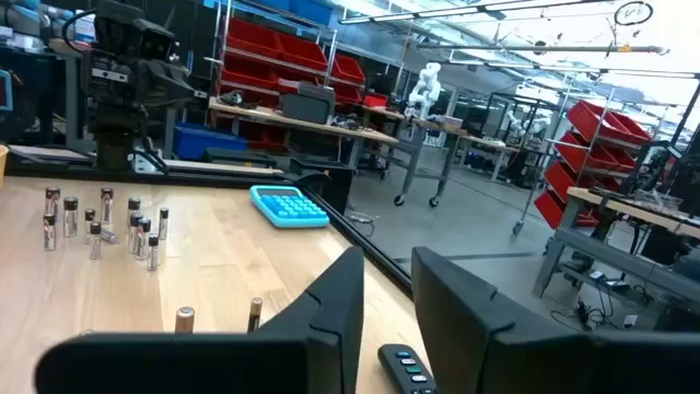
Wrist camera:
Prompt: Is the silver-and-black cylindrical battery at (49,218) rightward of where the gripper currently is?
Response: No.

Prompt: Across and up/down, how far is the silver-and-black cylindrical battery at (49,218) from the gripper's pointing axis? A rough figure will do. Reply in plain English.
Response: Shift 35 cm left and 10 cm down.

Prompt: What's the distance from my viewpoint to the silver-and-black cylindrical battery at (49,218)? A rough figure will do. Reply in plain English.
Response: The depth is 39 cm.

